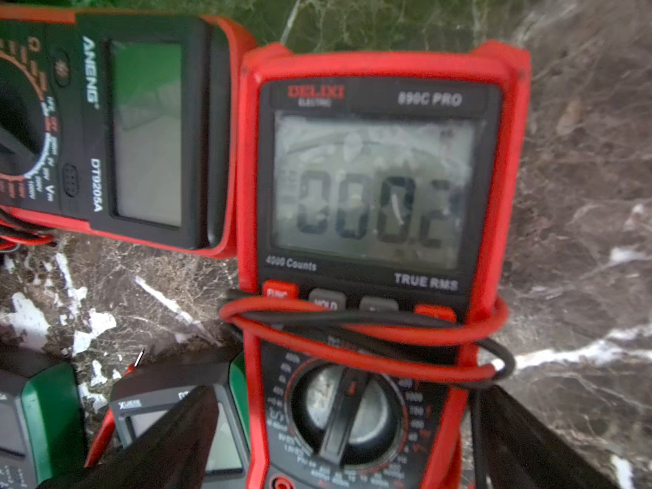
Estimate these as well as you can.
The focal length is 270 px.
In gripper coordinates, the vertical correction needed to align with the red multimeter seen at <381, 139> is 79 mm up.
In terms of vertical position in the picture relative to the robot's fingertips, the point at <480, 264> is further up.
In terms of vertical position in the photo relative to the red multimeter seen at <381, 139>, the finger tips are further down.
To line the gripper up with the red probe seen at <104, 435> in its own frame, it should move 159 mm left and 97 mm down.
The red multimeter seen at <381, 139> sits 80 mm from the gripper's fingertips.
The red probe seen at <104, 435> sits 191 mm from the gripper's fingertips.
